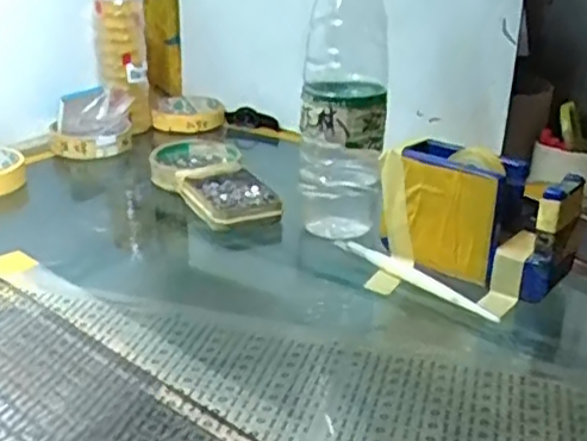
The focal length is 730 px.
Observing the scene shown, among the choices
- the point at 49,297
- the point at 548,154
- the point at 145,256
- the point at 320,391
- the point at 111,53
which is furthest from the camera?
the point at 145,256

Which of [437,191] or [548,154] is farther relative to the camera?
[548,154]

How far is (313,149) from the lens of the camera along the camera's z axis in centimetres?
56.3

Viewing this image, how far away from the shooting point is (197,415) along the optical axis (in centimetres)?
36.6

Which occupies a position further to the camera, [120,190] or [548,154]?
[120,190]

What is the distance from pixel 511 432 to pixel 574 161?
0.42m

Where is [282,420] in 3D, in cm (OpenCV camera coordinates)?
(-0.5, 9.9, 36.3)

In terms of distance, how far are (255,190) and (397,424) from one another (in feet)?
1.05

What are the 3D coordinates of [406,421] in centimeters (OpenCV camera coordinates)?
(5.6, 10.0, 36.3)

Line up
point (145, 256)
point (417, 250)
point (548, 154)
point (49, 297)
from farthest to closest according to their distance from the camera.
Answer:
point (145, 256)
point (548, 154)
point (417, 250)
point (49, 297)

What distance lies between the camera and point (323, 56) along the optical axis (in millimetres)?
531

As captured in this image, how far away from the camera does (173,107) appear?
0.93 m

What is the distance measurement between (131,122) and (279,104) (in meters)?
0.17

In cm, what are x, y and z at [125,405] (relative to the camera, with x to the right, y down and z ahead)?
(-8.5, 9.4, 37.4)

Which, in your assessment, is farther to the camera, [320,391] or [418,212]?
[418,212]

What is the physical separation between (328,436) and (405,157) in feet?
0.76

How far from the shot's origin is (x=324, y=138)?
0.55 m

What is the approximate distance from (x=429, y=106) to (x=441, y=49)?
86mm

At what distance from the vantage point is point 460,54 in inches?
27.18

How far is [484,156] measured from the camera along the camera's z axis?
0.49 m

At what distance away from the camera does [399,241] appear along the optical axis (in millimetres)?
540

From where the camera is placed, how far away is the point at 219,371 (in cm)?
40.4

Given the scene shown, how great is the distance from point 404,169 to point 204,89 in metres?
0.47
